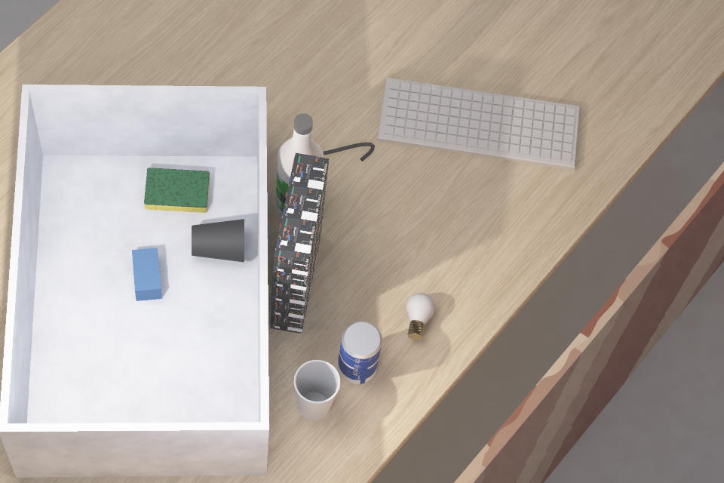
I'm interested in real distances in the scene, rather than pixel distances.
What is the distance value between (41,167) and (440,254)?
0.71m

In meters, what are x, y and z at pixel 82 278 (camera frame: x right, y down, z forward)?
(-0.474, 0.063, 2.768)

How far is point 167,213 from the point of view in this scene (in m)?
2.83

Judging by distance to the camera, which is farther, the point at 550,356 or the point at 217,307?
the point at 550,356

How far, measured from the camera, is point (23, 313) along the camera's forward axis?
8.520ft

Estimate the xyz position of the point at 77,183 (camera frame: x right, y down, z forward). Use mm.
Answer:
(-497, -101, 2846)

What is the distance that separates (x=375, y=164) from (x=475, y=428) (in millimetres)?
851

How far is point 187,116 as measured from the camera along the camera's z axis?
9.064 feet

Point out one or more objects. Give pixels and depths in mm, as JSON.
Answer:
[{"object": "bulb", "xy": [418, 314], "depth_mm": 2741}, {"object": "sponge", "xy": [176, 190], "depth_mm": 2826}]

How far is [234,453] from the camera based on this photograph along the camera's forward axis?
99.87 inches

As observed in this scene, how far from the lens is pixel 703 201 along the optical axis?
242.9 centimetres

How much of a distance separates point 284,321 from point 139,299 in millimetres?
252

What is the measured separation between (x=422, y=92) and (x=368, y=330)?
1.768ft

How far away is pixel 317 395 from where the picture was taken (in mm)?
2704

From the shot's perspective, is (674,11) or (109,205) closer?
(109,205)

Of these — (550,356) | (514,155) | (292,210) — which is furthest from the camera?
(550,356)

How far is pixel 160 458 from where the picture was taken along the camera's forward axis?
2548 millimetres

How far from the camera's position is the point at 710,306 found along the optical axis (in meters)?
3.70
